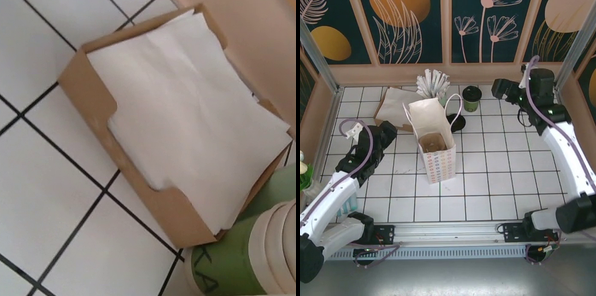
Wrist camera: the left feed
**Does the direction the gripper faces take it within 3 cm of the napkin box @ column 168, row 129? True or false?**
False.

**Given the gripper's current pointing direction, how far ahead of the fingertips is the napkin box @ column 168, row 129? Roughly is fine. Tell me briefly.**
About 24 cm.

